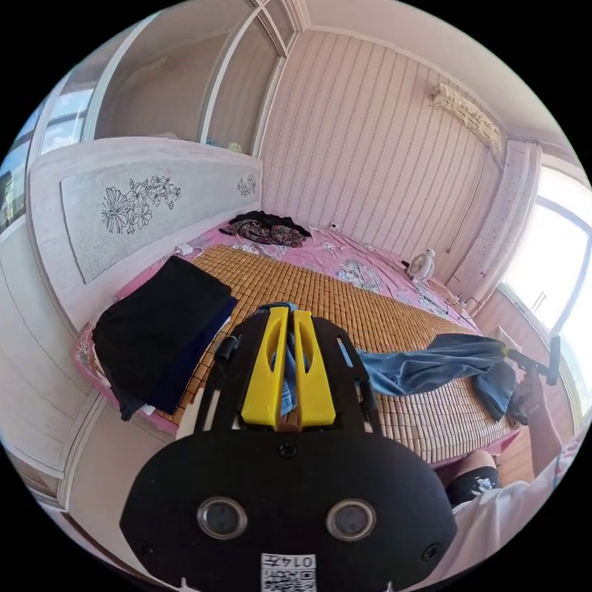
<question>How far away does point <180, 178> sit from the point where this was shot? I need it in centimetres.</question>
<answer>65.3 centimetres</answer>
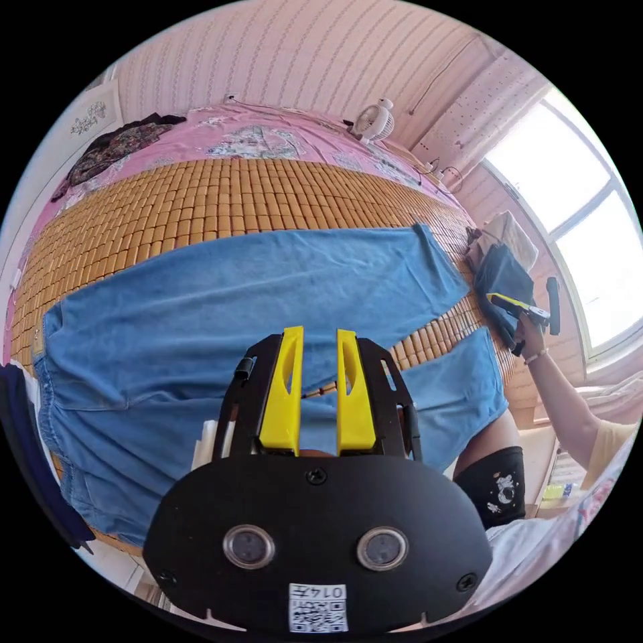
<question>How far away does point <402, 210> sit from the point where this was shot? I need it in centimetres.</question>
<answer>48.6 centimetres</answer>
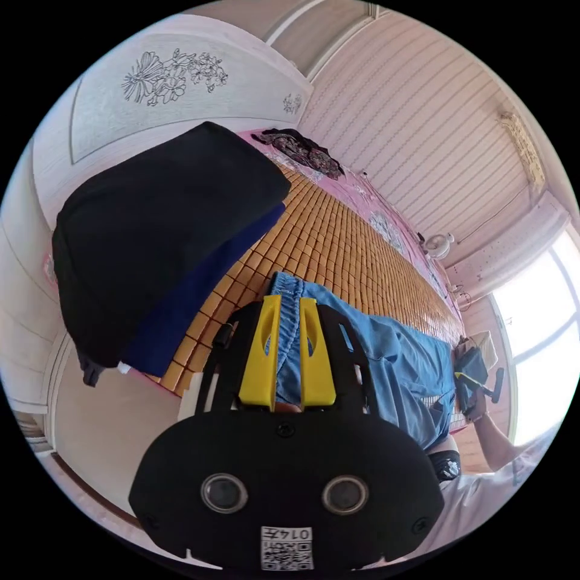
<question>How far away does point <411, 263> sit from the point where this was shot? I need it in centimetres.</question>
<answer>83.0 centimetres</answer>
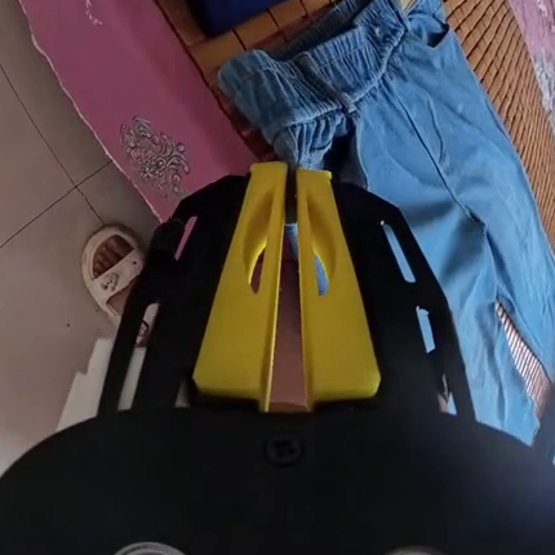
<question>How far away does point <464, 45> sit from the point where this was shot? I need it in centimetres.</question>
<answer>42.5 centimetres</answer>
